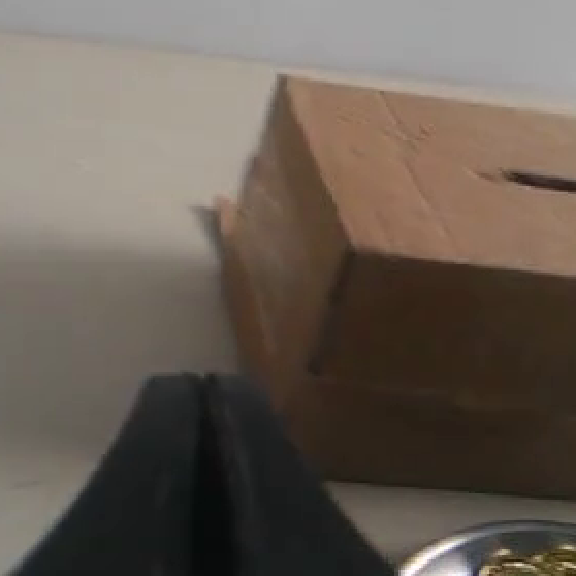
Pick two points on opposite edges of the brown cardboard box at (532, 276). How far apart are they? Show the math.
True span ≈ 16.6 cm
Edges: (504, 489), (554, 117)
Apparent span = √((554 − 504)² + (489 − 117)²) = 375 px
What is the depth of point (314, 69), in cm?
74.4
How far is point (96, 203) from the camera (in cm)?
52.4
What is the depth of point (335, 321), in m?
0.345
